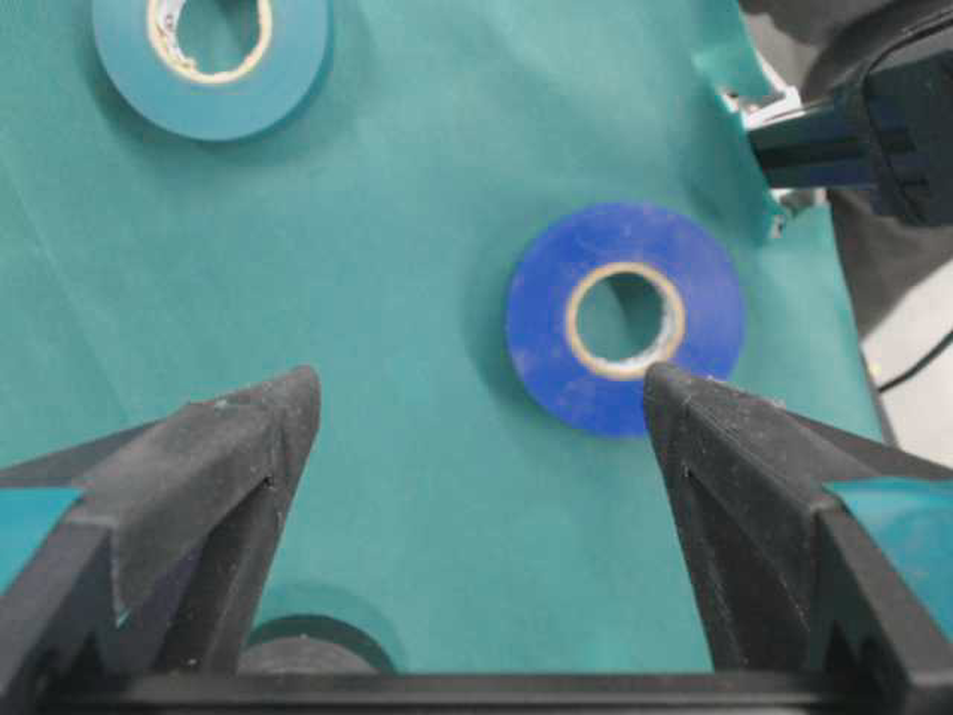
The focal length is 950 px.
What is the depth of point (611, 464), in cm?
32.7
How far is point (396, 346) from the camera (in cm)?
32.1
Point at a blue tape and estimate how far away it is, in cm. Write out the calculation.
Position in the image: (644, 239)
Edge pixels: (523, 380), (720, 246)
Size in the image = sqrt((720 - 523)**2 + (380 - 246)**2) = 238 px
Actual size ~ 7.5 cm
Distance = focal length * actual size / size in the image = 950 * 7.5 / 238 = 29.9 cm
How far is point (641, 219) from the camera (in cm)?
29.7
